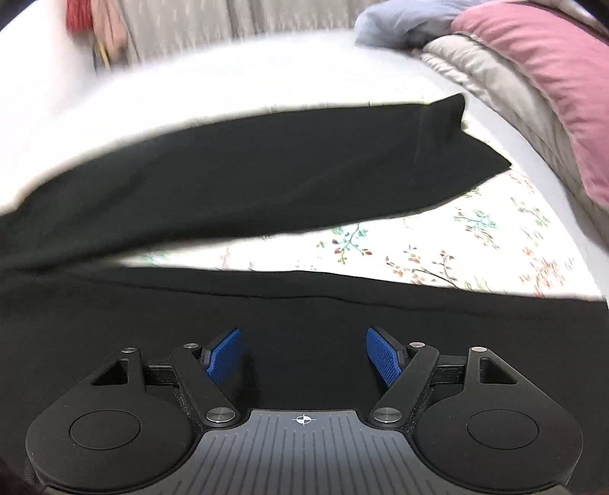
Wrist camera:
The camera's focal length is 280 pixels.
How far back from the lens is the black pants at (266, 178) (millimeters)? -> 236
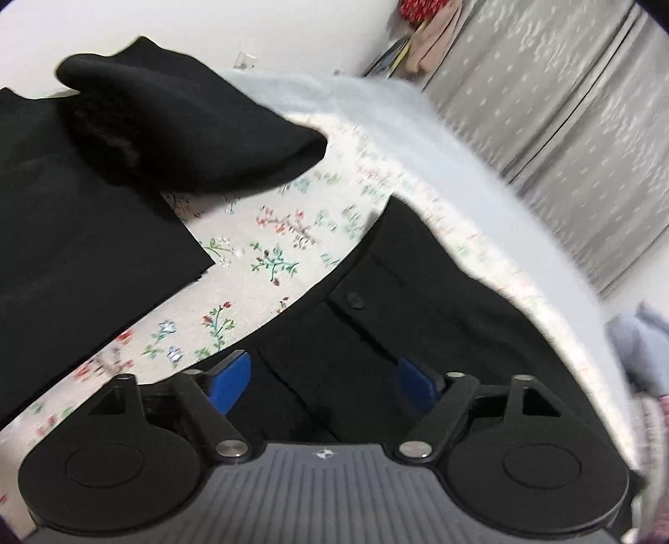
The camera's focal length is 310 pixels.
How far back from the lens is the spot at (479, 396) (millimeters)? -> 82
